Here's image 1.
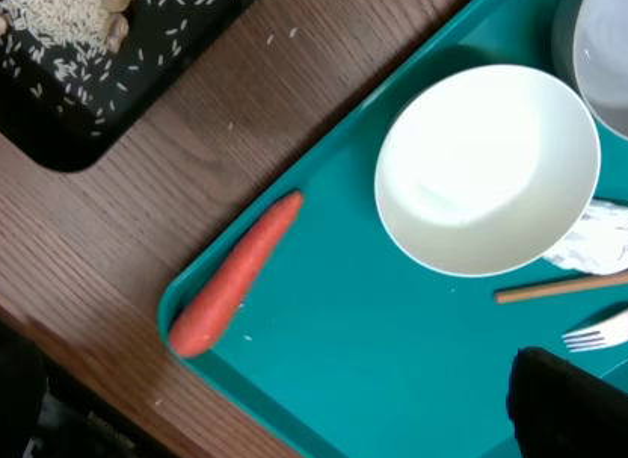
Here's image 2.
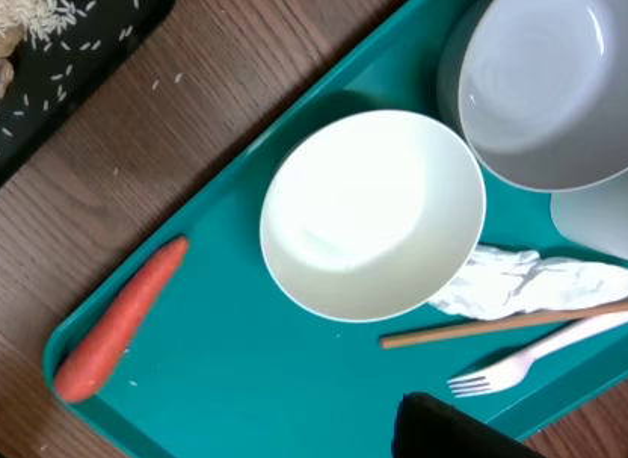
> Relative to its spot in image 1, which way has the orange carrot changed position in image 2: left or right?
left
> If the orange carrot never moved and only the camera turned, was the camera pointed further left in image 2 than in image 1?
no
